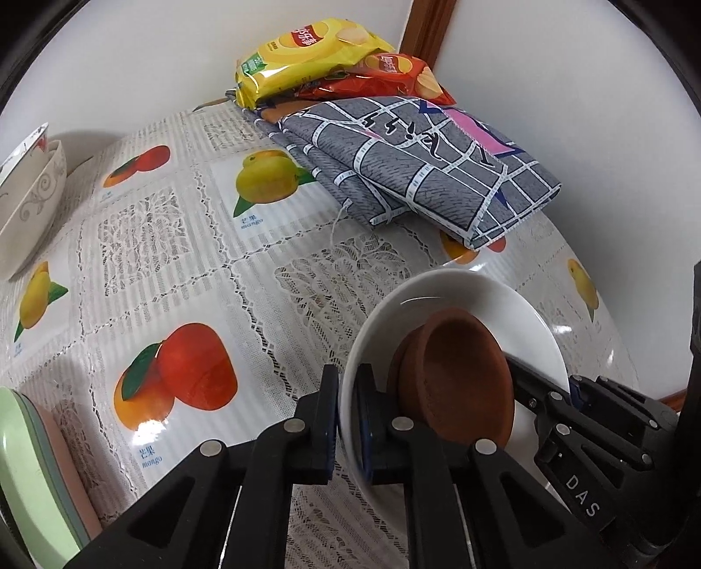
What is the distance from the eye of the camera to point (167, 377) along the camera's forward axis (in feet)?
0.406

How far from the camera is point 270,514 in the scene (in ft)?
0.144

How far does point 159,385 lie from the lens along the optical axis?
0.397 ft

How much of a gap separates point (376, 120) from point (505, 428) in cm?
25.1

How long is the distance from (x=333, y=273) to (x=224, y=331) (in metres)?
0.076

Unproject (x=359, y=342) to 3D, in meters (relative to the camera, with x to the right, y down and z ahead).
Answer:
(0.005, 0.014, 0.096)

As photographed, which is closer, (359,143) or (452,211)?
(452,211)

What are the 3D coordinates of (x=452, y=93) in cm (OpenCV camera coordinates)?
(20.5, -40.6, 36.9)

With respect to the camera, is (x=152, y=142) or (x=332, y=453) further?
(x=152, y=142)

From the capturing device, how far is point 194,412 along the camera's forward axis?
12.1 centimetres

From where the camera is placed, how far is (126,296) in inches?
5.43

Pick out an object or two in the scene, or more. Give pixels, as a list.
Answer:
- red chip bag (394, 75)
- yellow chip bag (307, 53)

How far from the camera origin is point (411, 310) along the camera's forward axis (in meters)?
0.116

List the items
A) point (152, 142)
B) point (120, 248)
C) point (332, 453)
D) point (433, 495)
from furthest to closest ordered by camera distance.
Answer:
point (152, 142) > point (120, 248) > point (332, 453) > point (433, 495)

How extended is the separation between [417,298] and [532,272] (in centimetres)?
16.9

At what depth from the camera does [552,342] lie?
0.112 metres

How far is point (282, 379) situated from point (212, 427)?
48mm

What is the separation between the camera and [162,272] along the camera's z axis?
0.494 ft
